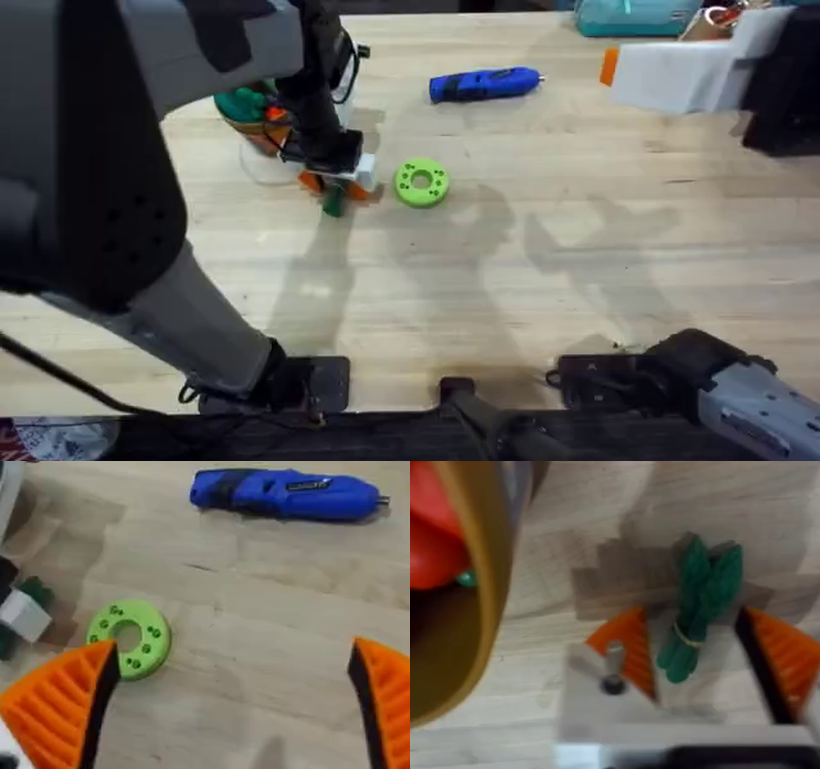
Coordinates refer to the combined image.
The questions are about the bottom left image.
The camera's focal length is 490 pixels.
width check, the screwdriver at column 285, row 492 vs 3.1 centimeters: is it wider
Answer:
yes
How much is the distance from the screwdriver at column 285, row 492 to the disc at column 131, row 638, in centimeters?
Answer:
23.0 centimeters
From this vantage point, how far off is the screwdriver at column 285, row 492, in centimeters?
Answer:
52.9 centimeters
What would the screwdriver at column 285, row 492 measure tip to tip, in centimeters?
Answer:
21.5 centimeters
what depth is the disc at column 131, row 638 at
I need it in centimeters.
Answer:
54.7 centimeters
